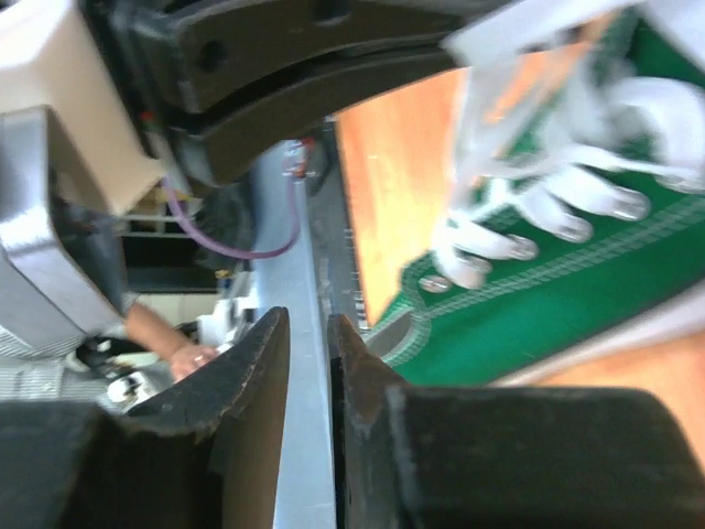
The difference in camera distance, the shoe located at (568, 308) minus the spot at (62, 164), is 6.7 cm.
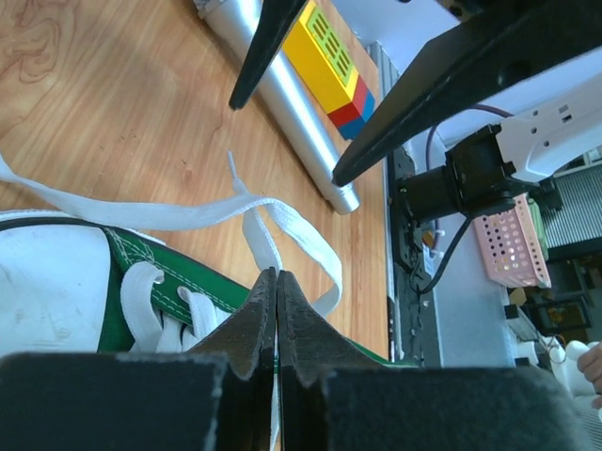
The difference in camera distance, the spot at (185, 93) minus the spot at (481, 64), is 14.4 cm.
